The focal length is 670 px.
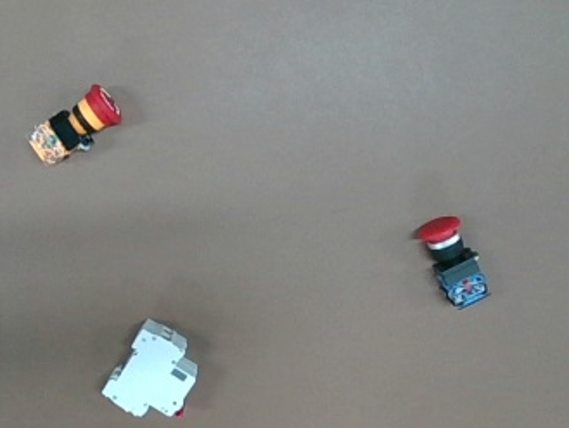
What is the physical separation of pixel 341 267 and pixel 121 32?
11.34 inches

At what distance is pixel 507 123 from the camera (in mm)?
617

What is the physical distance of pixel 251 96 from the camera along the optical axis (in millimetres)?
599

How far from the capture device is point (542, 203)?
629 millimetres

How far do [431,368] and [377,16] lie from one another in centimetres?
32.7

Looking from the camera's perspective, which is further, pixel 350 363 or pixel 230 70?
pixel 350 363

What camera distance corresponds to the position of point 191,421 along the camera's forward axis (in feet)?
2.084

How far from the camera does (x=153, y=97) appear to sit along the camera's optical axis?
0.592 meters

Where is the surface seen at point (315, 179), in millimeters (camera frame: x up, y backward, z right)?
(31, -612, 27)

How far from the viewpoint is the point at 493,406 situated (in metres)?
0.653

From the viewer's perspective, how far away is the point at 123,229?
606mm

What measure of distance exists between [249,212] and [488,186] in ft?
0.715

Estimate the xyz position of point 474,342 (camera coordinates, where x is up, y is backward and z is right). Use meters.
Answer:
(-0.122, -0.643, 0.180)

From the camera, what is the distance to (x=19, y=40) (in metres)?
0.578

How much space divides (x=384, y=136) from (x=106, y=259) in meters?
0.277

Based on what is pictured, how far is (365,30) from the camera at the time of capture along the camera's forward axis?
59.8 centimetres

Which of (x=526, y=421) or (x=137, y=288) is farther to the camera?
(x=526, y=421)

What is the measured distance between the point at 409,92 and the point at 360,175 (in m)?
0.084

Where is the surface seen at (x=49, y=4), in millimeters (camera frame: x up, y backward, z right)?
(182, -575, -204)

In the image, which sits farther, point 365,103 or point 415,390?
point 415,390

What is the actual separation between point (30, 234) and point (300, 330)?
0.872ft
